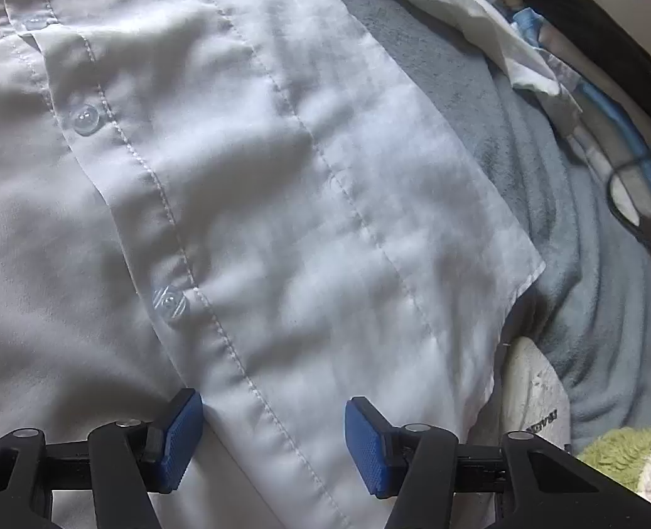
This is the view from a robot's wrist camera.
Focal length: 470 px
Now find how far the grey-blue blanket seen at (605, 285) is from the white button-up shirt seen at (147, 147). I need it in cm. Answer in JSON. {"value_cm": 43.0}
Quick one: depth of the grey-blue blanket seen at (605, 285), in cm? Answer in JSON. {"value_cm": 41.0}
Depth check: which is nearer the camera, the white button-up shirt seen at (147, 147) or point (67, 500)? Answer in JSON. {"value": "point (67, 500)"}
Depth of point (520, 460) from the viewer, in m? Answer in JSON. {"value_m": 0.084}
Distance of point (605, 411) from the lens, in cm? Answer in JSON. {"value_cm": 38.1}
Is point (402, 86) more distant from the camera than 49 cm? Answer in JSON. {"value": false}
